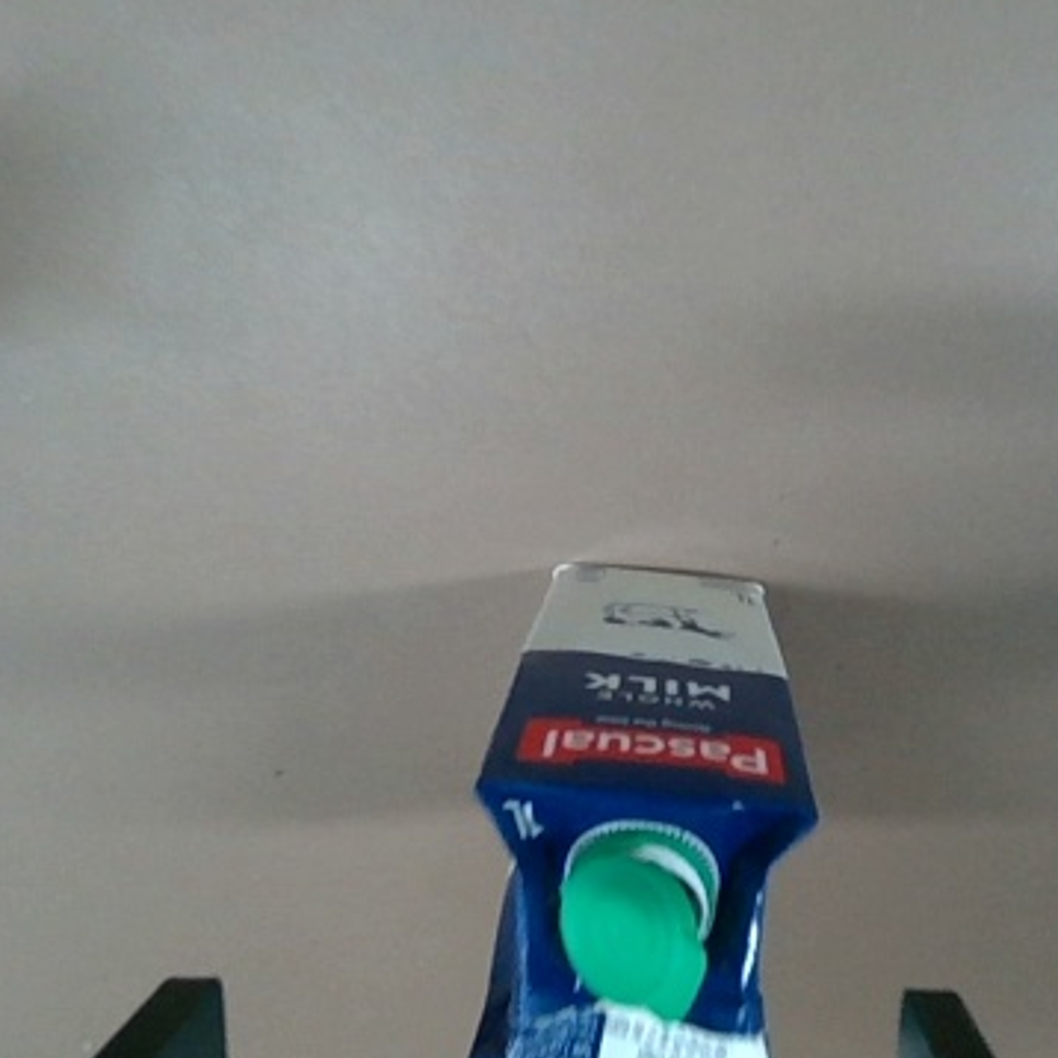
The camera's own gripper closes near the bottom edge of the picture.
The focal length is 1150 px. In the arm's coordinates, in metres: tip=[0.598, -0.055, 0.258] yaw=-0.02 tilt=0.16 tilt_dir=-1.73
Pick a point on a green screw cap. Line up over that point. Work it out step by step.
Green screw cap: pixel (642, 879)
Where the gripper would land: (587, 875)
Gap right in the picture: about 0.011 m
Gap up in the picture: about 0.000 m
Picture right, in the arm's axes = (cos(yaw), sin(yaw)) = (cos(-0.02), sin(-0.02)) = (1.000, -0.020)
Picture up, in the arm's axes = (-sin(yaw), cos(yaw)) = (0.020, 1.000)
Move = gap right * picture right + gap up * picture up = 0.011 * (1.000, -0.020) + 0.000 * (0.020, 1.000) = (0.011, 0.000) m
Target = tip + move = (0.598, -0.055) + (0.011, 0.000) = (0.609, -0.055) m
Distance to move = sqrt(0.011^2 + 0.000^2) = 0.011 m
Lined up to begin with (within 0.02 m)? 0.011 < 0.02, so yes
